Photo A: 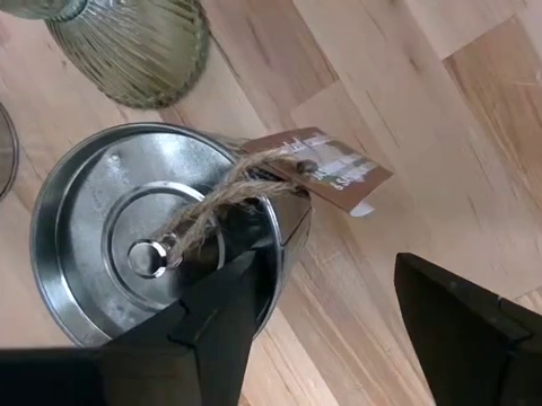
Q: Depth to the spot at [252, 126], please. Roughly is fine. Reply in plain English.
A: It's roughly 6 inches from the lens.
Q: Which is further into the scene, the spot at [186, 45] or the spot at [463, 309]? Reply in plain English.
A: I'd go with the spot at [186, 45].
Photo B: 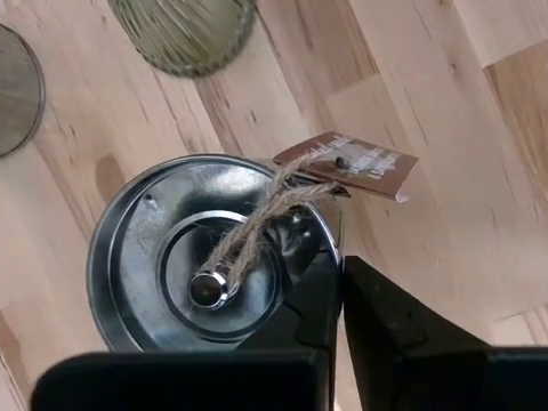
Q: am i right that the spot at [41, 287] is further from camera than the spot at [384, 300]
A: Yes
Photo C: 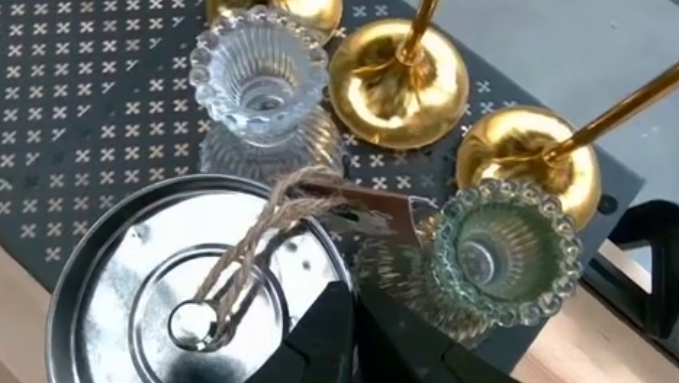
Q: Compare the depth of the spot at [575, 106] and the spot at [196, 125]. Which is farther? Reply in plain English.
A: Probably the spot at [575, 106].
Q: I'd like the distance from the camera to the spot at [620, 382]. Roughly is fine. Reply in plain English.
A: Roughly 13 inches.
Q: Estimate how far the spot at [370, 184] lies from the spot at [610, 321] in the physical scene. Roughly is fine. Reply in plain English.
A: Roughly 10 inches.
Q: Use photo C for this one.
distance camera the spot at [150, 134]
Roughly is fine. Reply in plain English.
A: Depth: 9 inches.
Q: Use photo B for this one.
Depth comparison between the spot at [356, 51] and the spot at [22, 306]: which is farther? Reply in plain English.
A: The spot at [22, 306] is the more distant one.
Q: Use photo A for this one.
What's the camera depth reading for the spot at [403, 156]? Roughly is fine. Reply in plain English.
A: Around 6 inches.
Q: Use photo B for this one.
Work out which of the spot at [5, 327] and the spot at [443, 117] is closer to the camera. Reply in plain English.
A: Looks like the spot at [443, 117].
